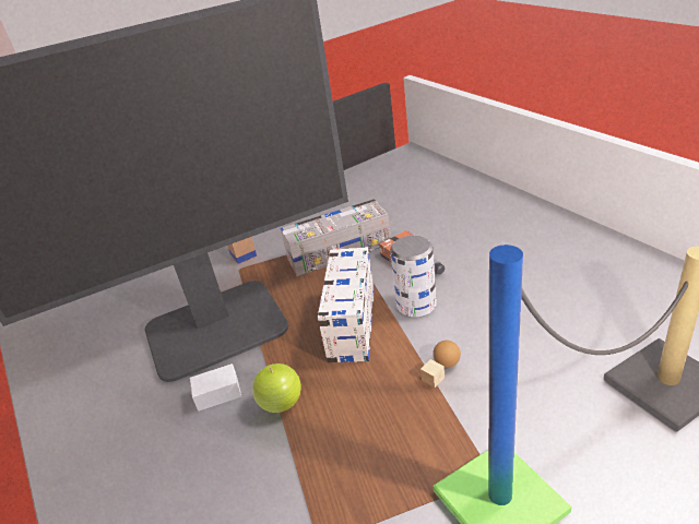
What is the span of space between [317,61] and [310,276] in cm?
39.7

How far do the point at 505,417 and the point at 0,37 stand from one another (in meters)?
2.30

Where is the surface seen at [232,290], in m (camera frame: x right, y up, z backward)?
(-0.213, -0.053, -1.053)

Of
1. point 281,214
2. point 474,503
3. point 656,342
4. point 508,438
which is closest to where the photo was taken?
point 508,438

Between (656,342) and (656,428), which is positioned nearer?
(656,428)

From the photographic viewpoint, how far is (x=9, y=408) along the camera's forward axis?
213.4cm

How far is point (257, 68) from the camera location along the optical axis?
80.2 centimetres

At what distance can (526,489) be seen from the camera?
65.7cm

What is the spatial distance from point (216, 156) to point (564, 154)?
649 millimetres

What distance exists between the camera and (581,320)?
887 millimetres

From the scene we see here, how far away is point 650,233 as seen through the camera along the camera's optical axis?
100.2cm

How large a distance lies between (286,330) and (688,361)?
23.03 inches

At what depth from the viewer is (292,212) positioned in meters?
0.94

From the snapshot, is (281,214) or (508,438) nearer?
(508,438)

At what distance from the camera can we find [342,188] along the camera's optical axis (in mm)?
958

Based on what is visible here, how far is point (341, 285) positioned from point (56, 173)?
41.9 centimetres

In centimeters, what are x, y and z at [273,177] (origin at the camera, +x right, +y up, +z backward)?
(-11.7, 13.0, -89.3)

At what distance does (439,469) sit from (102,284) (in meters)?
0.54

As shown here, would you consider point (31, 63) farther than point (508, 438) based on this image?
Yes

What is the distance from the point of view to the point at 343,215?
109.5 cm

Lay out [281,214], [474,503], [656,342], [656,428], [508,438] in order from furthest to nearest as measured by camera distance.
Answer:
[281,214]
[656,342]
[656,428]
[474,503]
[508,438]

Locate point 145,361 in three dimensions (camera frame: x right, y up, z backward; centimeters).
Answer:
(-33.2, -16.3, -94.6)

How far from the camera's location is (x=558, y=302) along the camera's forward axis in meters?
0.93
